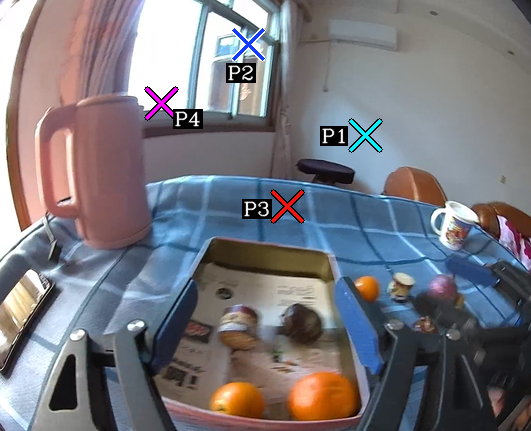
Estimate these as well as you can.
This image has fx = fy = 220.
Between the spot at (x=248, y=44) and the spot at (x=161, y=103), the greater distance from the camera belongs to the spot at (x=248, y=44).
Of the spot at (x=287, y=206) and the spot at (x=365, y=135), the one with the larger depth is the spot at (x=365, y=135).
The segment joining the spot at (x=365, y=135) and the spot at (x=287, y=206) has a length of 7.4 ft.
